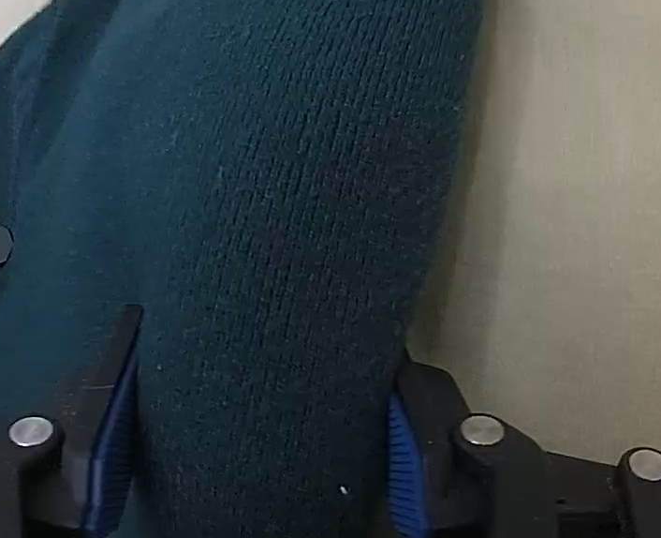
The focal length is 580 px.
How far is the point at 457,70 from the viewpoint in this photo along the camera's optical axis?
0.367ft

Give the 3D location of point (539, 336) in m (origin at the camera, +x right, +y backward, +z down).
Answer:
(0.039, -0.105, 0.014)

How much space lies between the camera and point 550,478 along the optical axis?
7.3 centimetres

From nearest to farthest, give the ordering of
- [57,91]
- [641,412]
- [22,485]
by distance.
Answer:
[22,485], [641,412], [57,91]

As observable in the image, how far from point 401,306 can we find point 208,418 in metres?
0.039

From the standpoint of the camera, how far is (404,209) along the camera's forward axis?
0.107m

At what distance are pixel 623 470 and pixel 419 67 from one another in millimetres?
81

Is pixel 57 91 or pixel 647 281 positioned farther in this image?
pixel 57 91

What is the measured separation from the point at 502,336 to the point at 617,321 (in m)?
0.023

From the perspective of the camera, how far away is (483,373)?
11.0 cm

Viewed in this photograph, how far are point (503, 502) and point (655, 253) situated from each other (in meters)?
0.055

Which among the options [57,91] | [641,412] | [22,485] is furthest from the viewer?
[57,91]

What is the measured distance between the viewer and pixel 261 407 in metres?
0.098

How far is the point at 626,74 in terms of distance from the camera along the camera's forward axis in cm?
10.3

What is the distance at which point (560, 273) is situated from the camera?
0.344ft

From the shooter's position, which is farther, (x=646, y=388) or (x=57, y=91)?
(x=57, y=91)

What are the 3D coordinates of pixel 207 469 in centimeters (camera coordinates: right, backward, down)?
(-2.0, -9.6, 3.5)

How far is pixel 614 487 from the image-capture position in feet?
0.249

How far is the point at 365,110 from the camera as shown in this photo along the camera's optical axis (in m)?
0.105

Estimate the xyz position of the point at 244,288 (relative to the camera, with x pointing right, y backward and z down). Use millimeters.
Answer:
(-15, -101, 3)

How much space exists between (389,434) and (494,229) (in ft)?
0.149

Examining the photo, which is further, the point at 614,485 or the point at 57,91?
the point at 57,91

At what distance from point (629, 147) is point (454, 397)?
0.058 meters
